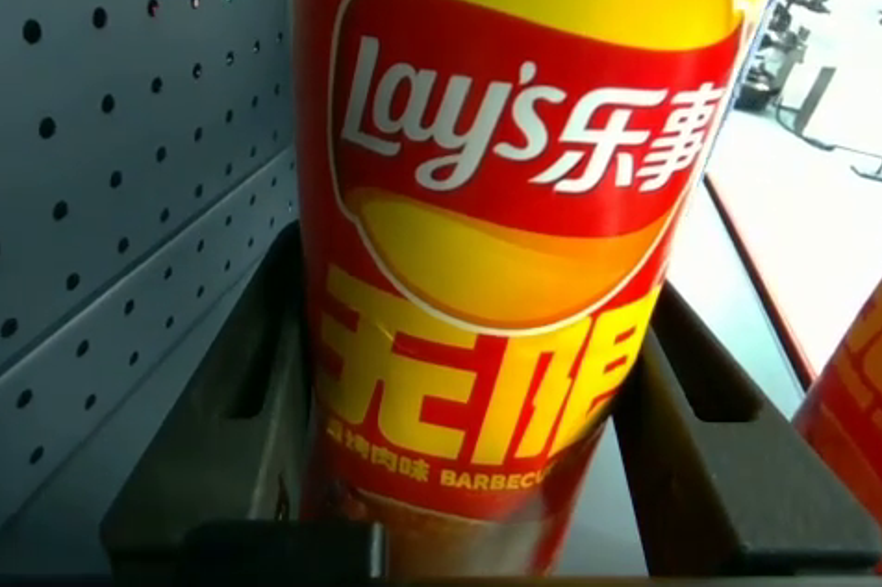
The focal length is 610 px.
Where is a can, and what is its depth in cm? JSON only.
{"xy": [516, 47], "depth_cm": 5.8}
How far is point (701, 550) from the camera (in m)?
0.072
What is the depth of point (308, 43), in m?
0.068
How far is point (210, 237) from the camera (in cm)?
29.1
